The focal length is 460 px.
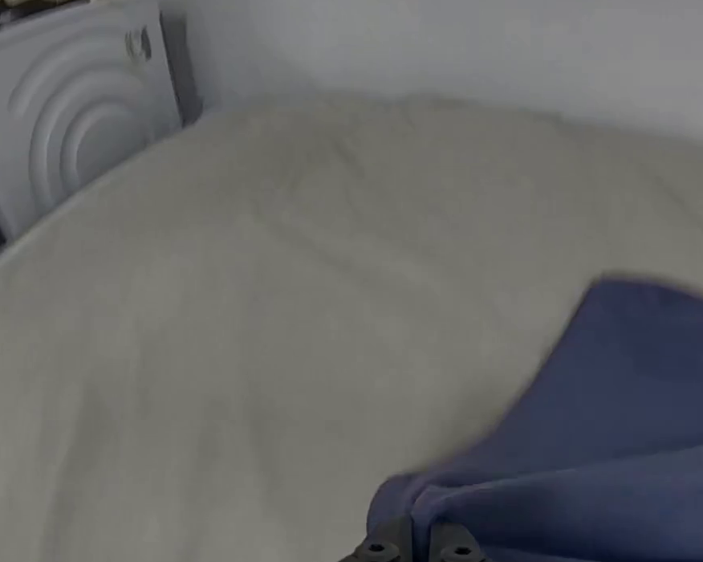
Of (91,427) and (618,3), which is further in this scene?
(618,3)

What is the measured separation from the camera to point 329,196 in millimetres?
546

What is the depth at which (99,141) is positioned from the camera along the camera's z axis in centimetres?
91.4

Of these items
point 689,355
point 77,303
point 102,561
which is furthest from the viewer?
point 77,303

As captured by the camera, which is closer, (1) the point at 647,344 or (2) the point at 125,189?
(1) the point at 647,344

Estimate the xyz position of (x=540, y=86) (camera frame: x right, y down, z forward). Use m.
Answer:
(0.384, -0.423, 0.861)

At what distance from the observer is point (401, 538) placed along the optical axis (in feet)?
0.307

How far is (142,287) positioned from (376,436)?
11.64 inches

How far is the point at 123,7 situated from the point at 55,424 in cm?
96.7

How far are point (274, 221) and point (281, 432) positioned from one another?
0.278 m

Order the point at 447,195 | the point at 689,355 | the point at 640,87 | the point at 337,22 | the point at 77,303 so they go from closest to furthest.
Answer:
the point at 689,355
the point at 77,303
the point at 447,195
the point at 640,87
the point at 337,22

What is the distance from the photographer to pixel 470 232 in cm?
45.0

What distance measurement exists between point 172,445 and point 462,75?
0.918 meters

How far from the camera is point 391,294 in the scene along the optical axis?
0.383 metres

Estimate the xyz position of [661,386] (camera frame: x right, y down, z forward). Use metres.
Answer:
(0.210, 0.070, 0.257)

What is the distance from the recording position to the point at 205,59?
3.804 ft

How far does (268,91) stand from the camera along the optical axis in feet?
3.757

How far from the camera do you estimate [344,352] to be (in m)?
0.336

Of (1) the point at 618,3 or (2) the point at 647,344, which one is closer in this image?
(2) the point at 647,344

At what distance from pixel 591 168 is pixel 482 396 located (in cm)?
45.3

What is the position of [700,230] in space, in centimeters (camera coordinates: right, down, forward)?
(40.4, -7.0, 42.9)

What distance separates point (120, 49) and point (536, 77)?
923 millimetres

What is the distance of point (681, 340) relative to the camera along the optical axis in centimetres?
29.0
